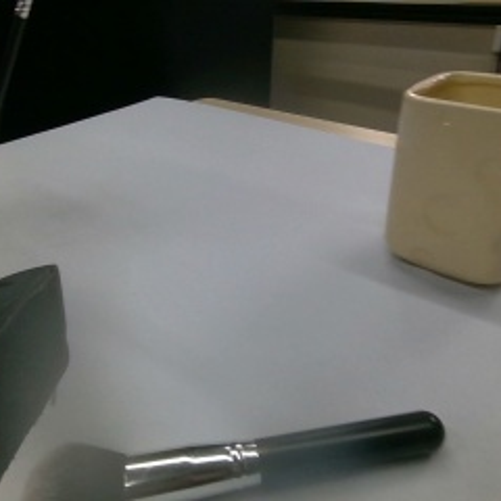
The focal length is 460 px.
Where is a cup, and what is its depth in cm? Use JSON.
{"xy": [485, 124], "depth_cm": 22.8}
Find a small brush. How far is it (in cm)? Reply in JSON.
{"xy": [86, 472], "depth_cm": 18.8}
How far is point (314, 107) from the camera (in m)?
1.757
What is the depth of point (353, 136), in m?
0.578
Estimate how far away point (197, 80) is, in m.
1.272
